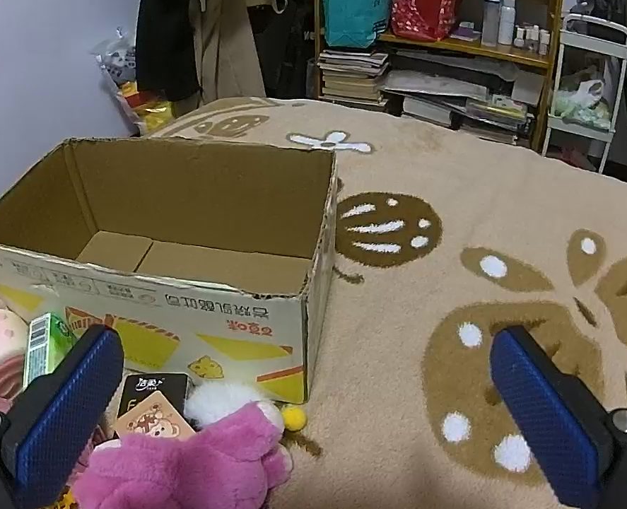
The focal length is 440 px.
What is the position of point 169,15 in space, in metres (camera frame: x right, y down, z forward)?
(-0.398, -0.645, 1.015)

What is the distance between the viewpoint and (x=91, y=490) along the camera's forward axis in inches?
6.49

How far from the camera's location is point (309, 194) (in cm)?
33.4

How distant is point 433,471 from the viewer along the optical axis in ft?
0.784

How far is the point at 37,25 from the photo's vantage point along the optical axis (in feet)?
3.009

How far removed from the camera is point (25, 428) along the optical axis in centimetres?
6.4

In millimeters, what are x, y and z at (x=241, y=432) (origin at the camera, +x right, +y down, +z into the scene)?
(-35, 90, 204)

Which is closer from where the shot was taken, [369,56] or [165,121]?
[369,56]

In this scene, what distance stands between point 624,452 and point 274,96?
4.444 ft

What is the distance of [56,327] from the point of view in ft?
0.845

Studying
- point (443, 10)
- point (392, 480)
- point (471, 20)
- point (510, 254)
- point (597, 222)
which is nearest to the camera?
point (392, 480)

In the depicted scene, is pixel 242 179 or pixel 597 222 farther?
pixel 597 222

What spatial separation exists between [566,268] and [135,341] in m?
0.369

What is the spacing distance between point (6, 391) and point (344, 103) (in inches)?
46.42

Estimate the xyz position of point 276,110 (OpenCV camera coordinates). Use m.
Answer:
(-0.059, -0.228, 0.667)

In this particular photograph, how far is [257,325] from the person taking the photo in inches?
8.91

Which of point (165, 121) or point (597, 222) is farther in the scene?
point (165, 121)

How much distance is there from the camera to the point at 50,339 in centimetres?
24.5

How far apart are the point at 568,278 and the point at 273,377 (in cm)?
28.0

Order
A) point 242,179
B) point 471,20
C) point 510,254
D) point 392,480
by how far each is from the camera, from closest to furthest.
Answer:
1. point 392,480
2. point 242,179
3. point 510,254
4. point 471,20

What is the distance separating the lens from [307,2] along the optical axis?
1189 millimetres

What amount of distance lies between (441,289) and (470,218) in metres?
0.109

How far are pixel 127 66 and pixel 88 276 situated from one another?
1.139m
